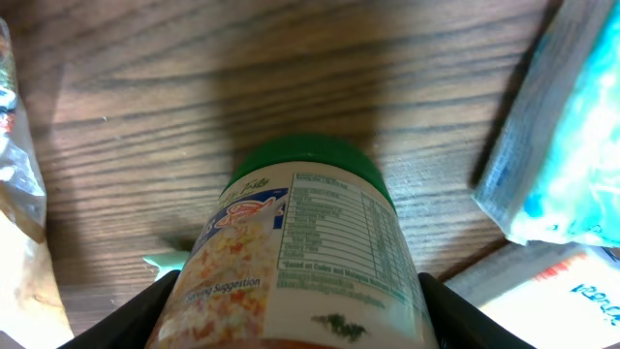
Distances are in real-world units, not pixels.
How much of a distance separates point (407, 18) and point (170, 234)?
0.137m

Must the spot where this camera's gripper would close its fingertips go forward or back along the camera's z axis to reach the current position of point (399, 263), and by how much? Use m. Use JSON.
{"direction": "back", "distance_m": 0.019}

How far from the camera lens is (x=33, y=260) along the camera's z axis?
0.129 m

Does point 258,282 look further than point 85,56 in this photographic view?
No

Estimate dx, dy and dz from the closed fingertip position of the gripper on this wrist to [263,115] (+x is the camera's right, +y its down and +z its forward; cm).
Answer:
(-1.6, -5.6, 2.4)

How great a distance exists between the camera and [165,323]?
0.064 m

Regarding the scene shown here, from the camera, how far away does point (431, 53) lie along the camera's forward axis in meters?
0.103

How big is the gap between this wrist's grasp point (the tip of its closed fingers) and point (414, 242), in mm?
68

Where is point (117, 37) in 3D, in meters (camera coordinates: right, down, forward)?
(-0.066, -0.047, 0.108)

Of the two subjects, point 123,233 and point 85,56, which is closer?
point 85,56

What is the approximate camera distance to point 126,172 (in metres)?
0.137

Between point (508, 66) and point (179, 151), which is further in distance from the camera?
point (179, 151)

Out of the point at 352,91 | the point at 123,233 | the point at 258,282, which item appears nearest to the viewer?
the point at 258,282

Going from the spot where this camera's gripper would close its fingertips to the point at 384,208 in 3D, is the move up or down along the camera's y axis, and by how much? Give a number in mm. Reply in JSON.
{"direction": "up", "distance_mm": 24}

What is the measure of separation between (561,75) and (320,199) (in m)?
0.073

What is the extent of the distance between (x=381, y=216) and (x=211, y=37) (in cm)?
8.1

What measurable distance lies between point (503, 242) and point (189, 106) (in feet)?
0.473

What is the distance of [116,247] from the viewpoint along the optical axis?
0.529 ft

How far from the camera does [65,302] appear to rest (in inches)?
7.46

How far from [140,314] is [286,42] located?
88 millimetres

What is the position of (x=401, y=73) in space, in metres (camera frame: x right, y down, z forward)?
(0.032, -0.034, 0.106)

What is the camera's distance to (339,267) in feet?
0.211

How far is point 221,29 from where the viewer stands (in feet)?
0.342

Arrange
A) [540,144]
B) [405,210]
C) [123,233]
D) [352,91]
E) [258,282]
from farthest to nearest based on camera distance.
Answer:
[123,233]
[405,210]
[352,91]
[540,144]
[258,282]

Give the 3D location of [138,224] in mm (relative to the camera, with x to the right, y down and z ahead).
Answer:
(-82, 25, 152)

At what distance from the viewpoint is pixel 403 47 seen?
0.102 meters

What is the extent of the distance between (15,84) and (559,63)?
168 millimetres
